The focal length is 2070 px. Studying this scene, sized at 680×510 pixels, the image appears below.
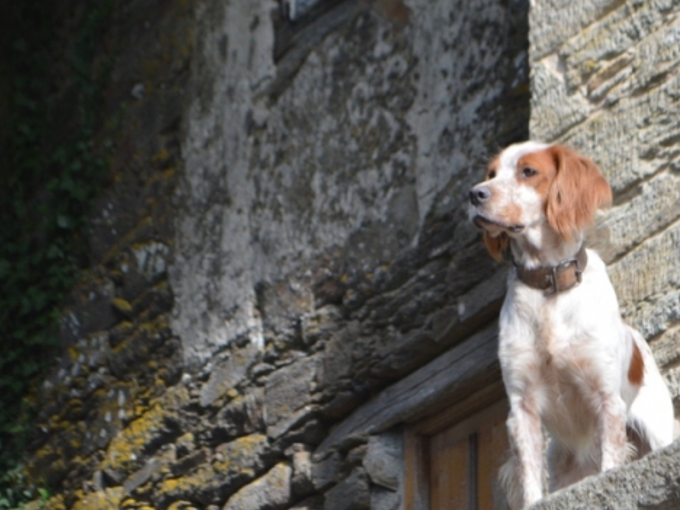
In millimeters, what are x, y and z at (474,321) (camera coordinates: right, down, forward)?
(452, 225, 6945)

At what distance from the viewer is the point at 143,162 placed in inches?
355

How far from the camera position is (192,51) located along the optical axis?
883cm

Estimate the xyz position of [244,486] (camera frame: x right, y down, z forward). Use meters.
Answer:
(-0.36, 0.87, 7.85)

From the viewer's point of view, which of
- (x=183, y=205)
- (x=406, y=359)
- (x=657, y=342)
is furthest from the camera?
(x=183, y=205)

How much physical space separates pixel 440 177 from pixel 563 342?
2891 millimetres

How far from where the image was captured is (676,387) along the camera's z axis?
4628 millimetres

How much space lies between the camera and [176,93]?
8.87 meters

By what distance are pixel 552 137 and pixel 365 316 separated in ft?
7.89

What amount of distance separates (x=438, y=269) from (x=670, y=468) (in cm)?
343

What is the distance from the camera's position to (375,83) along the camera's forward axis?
769 cm

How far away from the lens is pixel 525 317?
176 inches

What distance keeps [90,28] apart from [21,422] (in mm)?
1846

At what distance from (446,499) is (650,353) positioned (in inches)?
104

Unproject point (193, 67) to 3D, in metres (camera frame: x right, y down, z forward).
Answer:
(-0.62, -0.80, 8.79)

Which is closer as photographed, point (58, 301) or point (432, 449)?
point (432, 449)

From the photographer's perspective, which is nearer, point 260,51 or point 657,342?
point 657,342

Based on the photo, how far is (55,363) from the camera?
9139 mm

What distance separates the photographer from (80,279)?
9.19 meters

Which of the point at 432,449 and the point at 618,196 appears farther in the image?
the point at 432,449

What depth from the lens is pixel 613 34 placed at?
5067 millimetres

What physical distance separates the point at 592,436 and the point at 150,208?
4679 millimetres

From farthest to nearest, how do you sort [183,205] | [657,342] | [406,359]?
[183,205]
[406,359]
[657,342]
